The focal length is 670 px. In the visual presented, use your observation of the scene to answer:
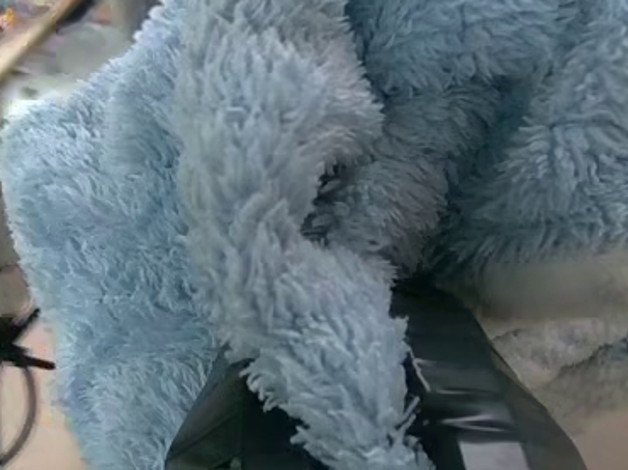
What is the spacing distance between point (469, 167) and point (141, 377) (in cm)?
5.2

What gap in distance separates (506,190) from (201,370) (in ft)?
0.141

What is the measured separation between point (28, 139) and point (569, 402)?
9.6 cm

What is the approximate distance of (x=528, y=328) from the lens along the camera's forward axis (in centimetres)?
8.6

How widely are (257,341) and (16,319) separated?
25.6cm

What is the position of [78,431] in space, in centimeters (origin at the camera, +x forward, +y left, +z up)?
(10.4, 3.7, -3.1)

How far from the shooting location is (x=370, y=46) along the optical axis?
7.6cm

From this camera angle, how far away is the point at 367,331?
0.060 metres

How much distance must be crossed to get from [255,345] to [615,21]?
4.8 centimetres

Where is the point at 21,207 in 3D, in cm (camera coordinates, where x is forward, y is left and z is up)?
(10.6, 4.8, 0.4)

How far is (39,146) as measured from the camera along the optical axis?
0.355 feet

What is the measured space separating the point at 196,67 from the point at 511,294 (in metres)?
0.046

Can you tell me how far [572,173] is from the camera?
0.239 ft

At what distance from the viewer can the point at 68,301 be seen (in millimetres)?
103

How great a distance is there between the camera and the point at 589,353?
0.101 meters

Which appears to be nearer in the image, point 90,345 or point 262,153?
point 262,153

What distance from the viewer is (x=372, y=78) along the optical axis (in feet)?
0.255

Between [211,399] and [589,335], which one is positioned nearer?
[211,399]

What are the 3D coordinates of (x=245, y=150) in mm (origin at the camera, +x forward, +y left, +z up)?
(60, 6, 7)

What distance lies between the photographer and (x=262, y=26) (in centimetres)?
6.5
